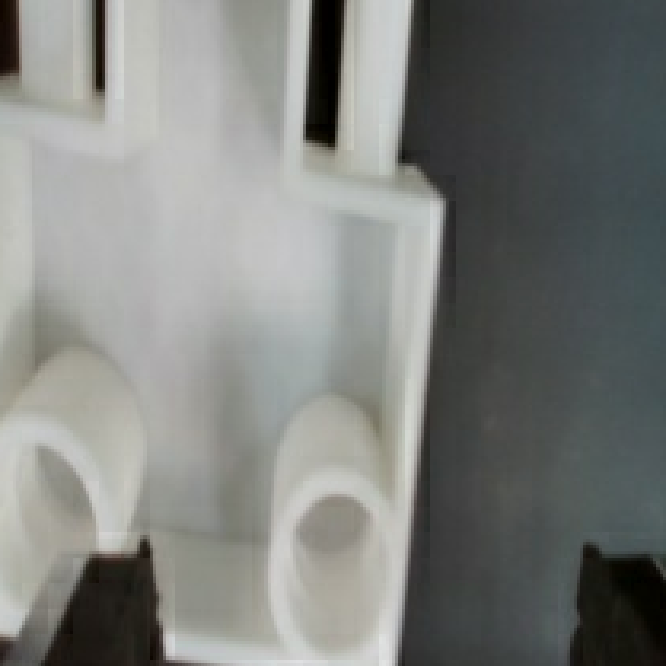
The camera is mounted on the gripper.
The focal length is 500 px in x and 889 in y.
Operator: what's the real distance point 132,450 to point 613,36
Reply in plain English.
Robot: Point 132,450 and point 613,36 sit about 14.2 cm from each other.
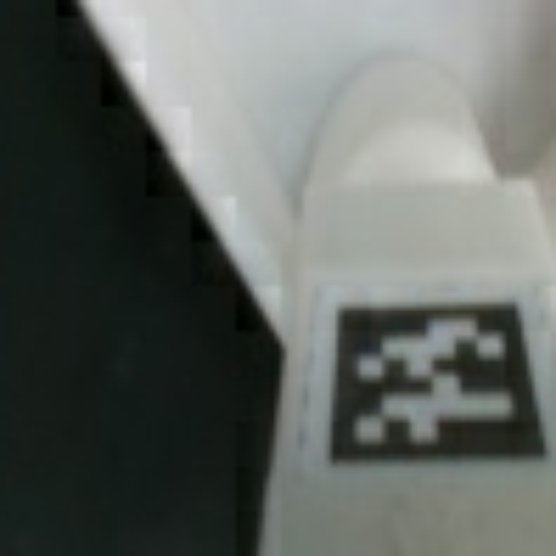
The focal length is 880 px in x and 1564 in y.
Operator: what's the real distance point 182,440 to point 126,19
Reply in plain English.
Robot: Point 182,440 and point 126,19 sit about 5.5 cm from each other.
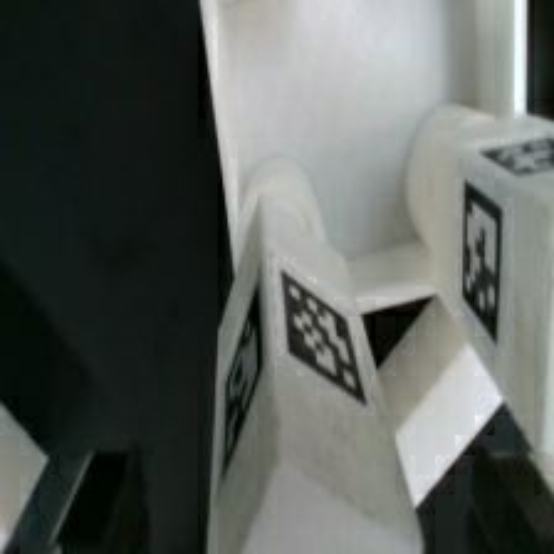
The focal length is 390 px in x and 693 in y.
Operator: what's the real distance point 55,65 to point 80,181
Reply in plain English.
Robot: Point 55,65 and point 80,181 sit about 2.6 cm from each other.
